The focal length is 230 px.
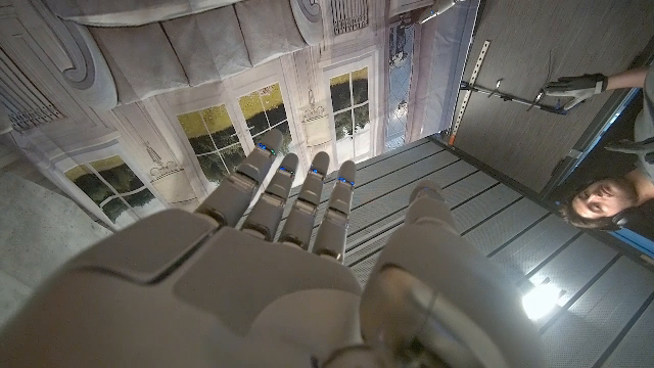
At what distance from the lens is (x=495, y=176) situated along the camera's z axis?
2.081 m

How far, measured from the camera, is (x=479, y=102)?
203.5 centimetres

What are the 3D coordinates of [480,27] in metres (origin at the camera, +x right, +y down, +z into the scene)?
(1.293, -1.226, 1.851)

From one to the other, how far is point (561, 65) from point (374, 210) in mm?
1527

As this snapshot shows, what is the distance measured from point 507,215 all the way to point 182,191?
220.2 cm

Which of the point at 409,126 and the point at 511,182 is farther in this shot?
the point at 511,182

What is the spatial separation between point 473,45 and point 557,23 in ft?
1.805

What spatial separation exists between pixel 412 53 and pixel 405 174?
1371mm

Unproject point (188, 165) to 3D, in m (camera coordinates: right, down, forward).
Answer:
(-0.460, -0.077, 0.777)

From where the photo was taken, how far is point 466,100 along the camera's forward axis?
2.139 m

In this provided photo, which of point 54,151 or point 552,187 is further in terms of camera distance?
point 552,187

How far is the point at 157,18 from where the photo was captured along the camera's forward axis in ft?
1.836

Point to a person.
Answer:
(603, 199)

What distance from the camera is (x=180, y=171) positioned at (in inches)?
31.03

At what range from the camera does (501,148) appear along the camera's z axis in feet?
6.543

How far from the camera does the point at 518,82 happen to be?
174.4 cm

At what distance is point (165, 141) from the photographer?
2.359ft

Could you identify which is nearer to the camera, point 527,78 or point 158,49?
point 158,49
